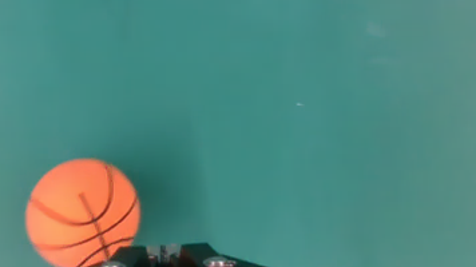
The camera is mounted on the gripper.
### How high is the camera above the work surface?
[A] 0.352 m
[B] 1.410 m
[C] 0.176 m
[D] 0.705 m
[A]

